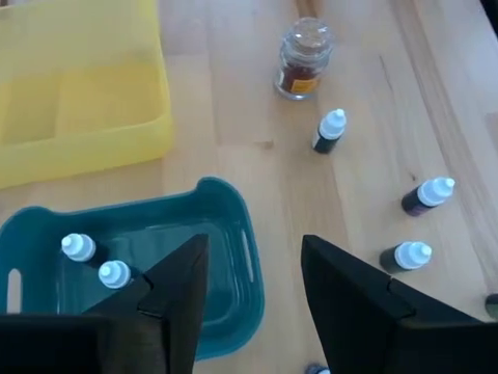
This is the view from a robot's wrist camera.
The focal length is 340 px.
<question>How far forward must the end effector still travel before its fingertips draw even with the teal tray seen at 199,224?</question>
<answer>5.5 in</answer>
<question>Euclidean distance, fingertips → the small spice jar seen at 301,58?</question>
<answer>7.9 in</answer>
<question>Move the jaws to point at the yellow tray seen at 23,100: how far each way?</question>
<answer>Left: 7.7 in, then up: 1.1 in</answer>
<question>Does reaching the teal tray seen at 199,224 mean moving the hand left or right?</question>
<answer>Left</answer>
<question>How far from the camera would you say the yellow tray seen at 23,100 is?</question>
<answer>12.1 in</answer>
